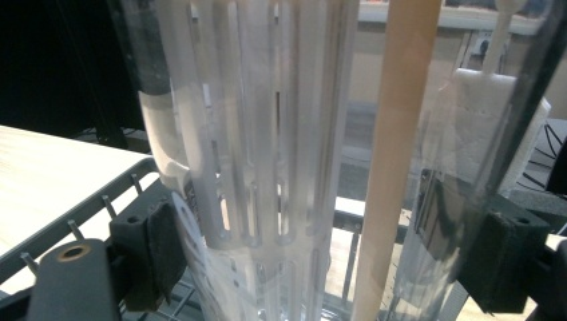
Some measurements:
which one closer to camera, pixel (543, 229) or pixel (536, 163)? Pixel (543, 229).
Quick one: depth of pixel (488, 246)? 6.9cm.
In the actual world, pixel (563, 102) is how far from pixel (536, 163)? 37.4cm.
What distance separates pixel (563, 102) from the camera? 116.5cm.
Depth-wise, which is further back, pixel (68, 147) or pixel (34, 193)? Pixel (68, 147).
